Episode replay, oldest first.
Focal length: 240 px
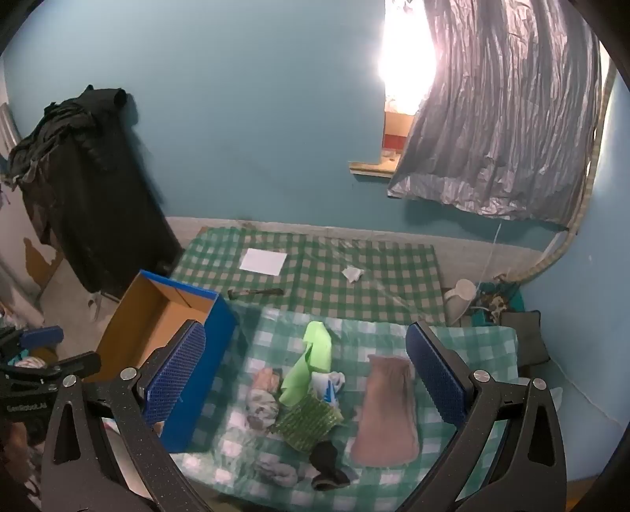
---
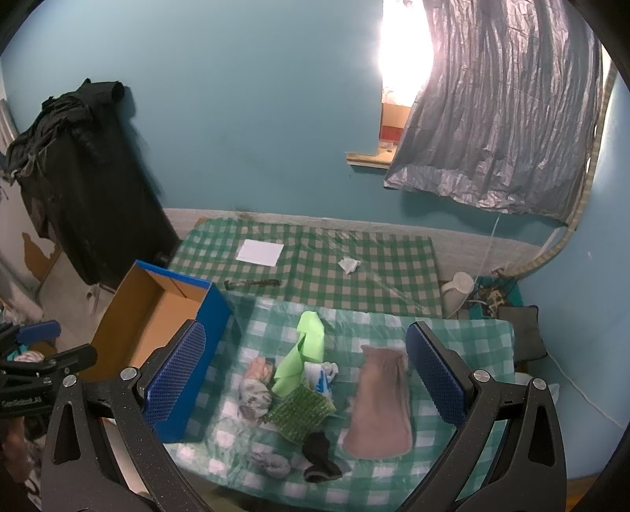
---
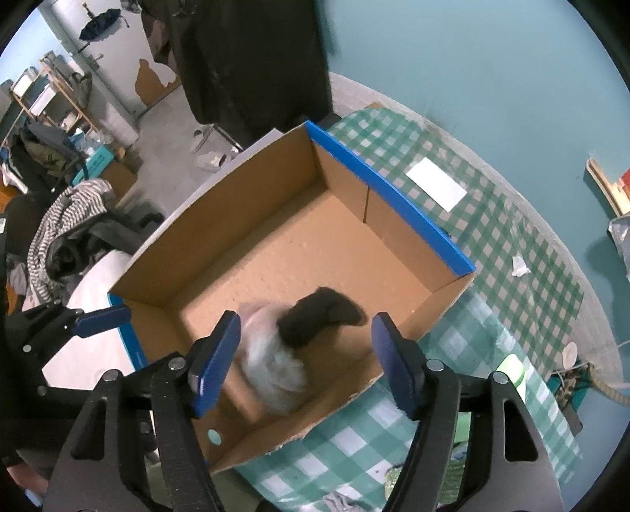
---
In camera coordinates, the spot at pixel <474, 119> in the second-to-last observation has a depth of 53.1 cm.
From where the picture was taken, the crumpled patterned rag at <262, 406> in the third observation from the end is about 33.7 cm away.
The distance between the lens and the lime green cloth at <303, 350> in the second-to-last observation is 39.3 cm.
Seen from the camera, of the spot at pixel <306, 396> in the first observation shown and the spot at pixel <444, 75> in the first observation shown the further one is the spot at pixel <444, 75> in the first observation shown.
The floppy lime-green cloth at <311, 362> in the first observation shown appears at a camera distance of 38.6 cm.
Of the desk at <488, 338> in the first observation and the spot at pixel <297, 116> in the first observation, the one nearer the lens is the desk at <488, 338> in the first observation.
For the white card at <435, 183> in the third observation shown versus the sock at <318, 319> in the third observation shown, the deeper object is the white card.
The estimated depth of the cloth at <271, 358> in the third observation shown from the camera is 23.1 cm.
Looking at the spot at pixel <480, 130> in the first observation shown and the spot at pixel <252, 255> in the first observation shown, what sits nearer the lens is the spot at pixel <480, 130> in the first observation shown.
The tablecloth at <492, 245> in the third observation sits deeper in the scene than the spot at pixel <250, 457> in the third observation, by 43.4 cm.
